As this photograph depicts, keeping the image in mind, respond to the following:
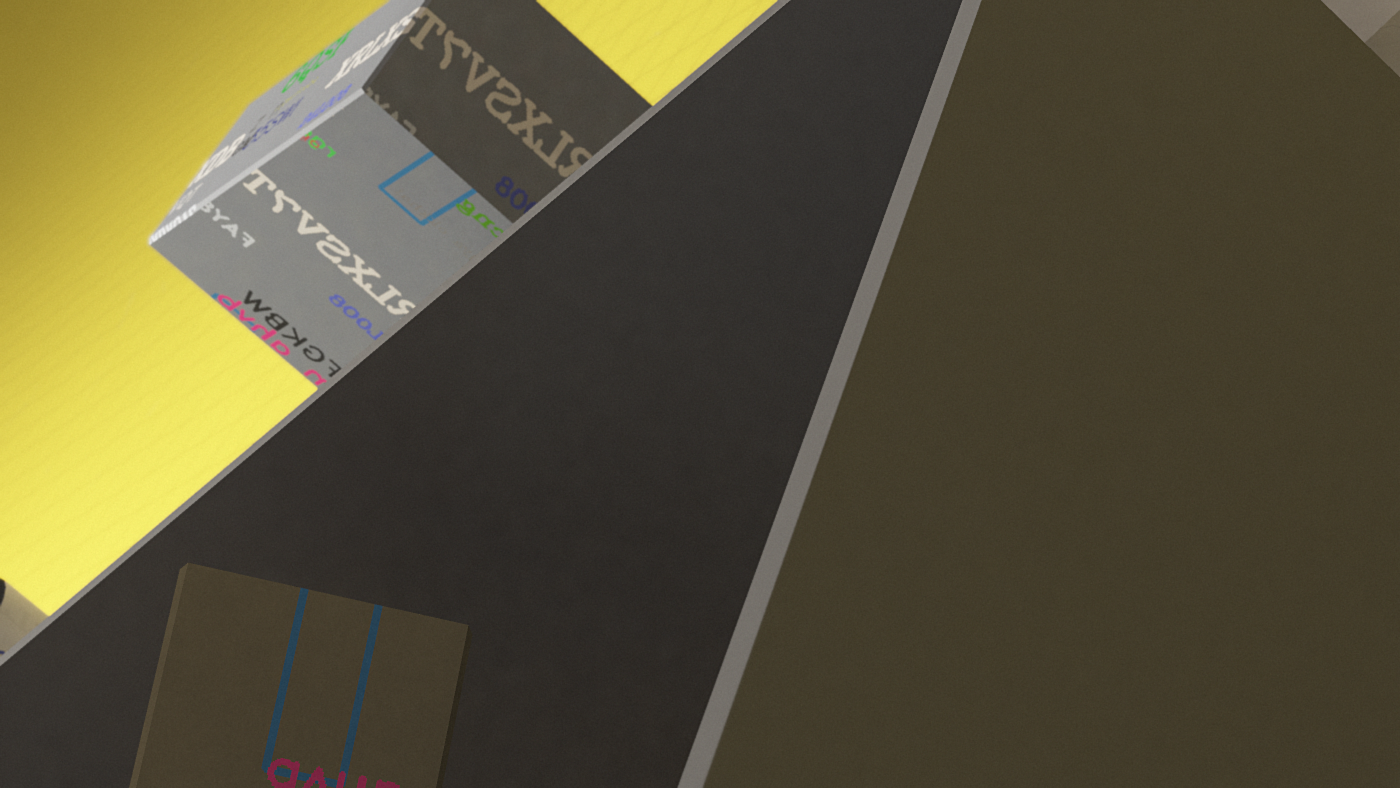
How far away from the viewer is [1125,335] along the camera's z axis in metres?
0.39

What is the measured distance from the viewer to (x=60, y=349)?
6.504 ft

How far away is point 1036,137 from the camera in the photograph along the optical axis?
398 millimetres

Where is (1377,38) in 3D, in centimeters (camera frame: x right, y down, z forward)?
(9.5, -5.0, 55.0)

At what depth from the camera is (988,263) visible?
379 millimetres

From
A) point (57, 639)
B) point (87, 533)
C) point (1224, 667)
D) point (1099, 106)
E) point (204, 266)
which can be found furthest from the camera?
point (87, 533)

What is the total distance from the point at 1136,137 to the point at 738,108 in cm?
8.2

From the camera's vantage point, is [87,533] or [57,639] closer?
[57,639]

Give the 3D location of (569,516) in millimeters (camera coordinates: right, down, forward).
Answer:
(-18, 16, 528)

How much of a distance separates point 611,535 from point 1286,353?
141 mm

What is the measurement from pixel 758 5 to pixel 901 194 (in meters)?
0.92

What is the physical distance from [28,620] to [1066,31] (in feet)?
1.19

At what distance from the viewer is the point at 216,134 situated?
2077 millimetres

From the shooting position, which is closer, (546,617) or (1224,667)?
(1224,667)

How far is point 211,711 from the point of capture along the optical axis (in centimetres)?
47.2

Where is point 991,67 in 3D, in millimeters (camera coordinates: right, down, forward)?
(30, -33, 399)

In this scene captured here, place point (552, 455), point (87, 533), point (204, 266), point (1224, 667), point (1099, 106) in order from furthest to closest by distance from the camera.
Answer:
point (87, 533) > point (204, 266) > point (552, 455) > point (1099, 106) > point (1224, 667)

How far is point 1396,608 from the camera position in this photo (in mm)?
397

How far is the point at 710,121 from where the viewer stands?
1.589ft

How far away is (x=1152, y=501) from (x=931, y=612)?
42 mm

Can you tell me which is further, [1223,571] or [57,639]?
[57,639]

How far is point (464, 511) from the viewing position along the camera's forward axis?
532 millimetres
